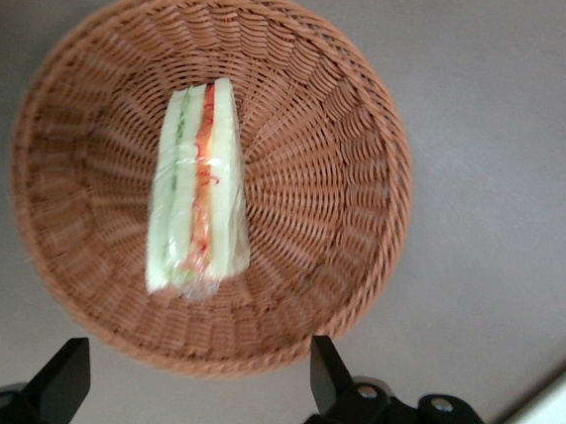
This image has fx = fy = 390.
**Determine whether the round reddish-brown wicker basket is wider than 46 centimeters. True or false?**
false

